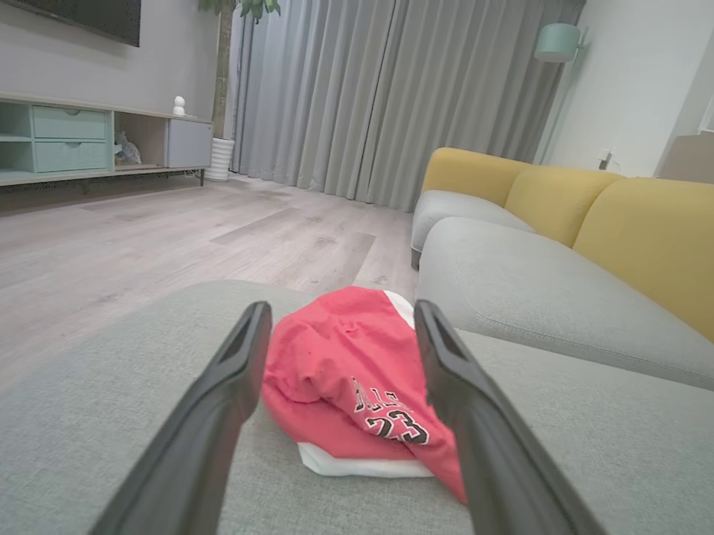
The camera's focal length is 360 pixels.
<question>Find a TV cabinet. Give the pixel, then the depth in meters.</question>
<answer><12, 140>, 1.41 metres</answer>
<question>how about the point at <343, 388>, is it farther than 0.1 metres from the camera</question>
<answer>Yes.</answer>
